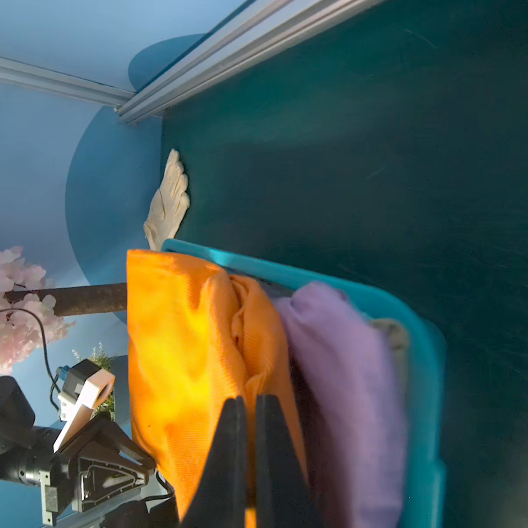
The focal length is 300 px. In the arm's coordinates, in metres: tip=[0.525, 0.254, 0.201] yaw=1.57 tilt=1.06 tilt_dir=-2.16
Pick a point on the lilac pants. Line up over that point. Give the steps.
Lilac pants: at (342, 364)
Going straight down, the gripper lands at: (344, 388)
Gap right in the image ≈ -0.001 m
Gap up in the image ≈ 0.008 m
Image right, in the arm's axes = (cos(yaw), sin(yaw)) = (cos(1.57), sin(1.57)) = (0.001, 1.000)
Image up, in the arm's axes = (-sin(yaw), cos(yaw)) = (-1.000, 0.001)
Move = gap right · image right + gap up · image up = -0.001 · (0.001, 1.000) + 0.008 · (-1.000, 0.001) = (-0.008, -0.001) m
Goal = tip + move = (0.525, 0.254) + (-0.008, -0.001) = (0.517, 0.253) m
Distance to move = √((-0.008)² + (-0.001)²) = 0.008 m
Already lined up (within 0.02 m)? 0.008 < 0.02, so yes
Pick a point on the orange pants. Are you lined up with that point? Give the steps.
Orange pants: at (180, 356)
Going straight down, the gripper lands at: (344, 388)
Gap right in the image ≈ -0.183 m
Gap up in the image ≈ -0.030 m (measured in the arm's xy plane; from this camera angle, the point appears above the landing spot)
Image right, in the arm's axes = (cos(yaw), sin(yaw)) = (cos(1.57), sin(1.57)) = (0.001, 1.000)
Image up, in the arm's axes = (-sin(yaw), cos(yaw)) = (-1.000, 0.001)
Move = gap right · image right + gap up · image up = -0.183 · (0.001, 1.000) + (-0.030) · (-1.000, 0.001) = (0.030, -0.183) m
Goal = tip + move = (0.525, 0.254) + (0.030, -0.183) = (0.555, 0.071) m
Distance to move = √(0.030² + (-0.183)²) = 0.185 m
Lined up (within 0.02 m)? 0.185 ≥ 0.02, so no
